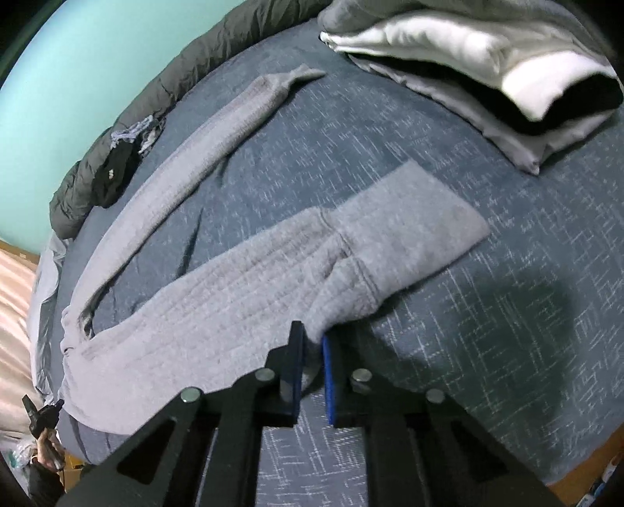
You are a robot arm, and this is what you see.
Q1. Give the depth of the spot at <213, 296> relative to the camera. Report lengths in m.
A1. ~0.199 metres

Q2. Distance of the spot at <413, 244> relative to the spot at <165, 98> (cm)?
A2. ~95.9 centimetres

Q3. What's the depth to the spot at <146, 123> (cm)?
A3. ~56.6 centimetres

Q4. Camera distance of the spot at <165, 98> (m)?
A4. ~0.586 metres

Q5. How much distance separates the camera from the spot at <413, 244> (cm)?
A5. ~13.4 centimetres

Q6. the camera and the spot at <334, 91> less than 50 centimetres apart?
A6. yes

